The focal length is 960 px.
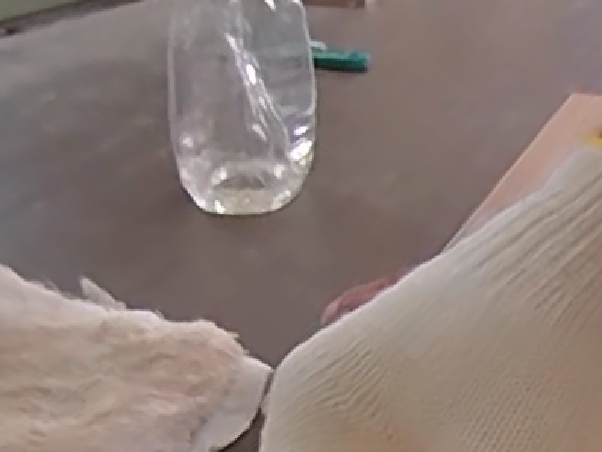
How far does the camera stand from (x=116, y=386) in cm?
40.3

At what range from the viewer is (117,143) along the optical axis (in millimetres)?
779

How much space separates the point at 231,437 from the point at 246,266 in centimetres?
17.2

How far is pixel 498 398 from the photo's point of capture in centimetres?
19.5

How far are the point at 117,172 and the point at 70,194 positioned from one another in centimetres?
5.3

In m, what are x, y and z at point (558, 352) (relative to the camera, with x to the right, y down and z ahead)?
(0.054, 0.027, 0.196)

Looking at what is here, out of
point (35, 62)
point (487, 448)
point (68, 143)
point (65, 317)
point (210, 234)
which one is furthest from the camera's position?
point (35, 62)

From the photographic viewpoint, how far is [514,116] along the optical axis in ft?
2.689

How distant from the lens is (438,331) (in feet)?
0.687

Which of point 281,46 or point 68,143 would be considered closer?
point 281,46

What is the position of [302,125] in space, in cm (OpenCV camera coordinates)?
(0.2, -6.5, 62.7)

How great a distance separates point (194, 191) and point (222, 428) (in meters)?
0.263

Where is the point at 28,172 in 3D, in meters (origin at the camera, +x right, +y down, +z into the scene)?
(-0.192, -0.038, 0.710)

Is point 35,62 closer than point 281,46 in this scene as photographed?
No

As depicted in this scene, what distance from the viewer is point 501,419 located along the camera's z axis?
7.63 inches

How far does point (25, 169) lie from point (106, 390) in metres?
0.353

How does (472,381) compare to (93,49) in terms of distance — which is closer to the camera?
(472,381)

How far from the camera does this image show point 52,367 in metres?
0.432

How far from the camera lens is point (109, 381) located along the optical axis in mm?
411

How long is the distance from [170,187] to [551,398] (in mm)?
523

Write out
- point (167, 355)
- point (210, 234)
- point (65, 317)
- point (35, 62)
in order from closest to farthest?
point (167, 355), point (65, 317), point (210, 234), point (35, 62)

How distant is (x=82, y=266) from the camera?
22.86 inches

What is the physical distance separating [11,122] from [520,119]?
1.395 feet
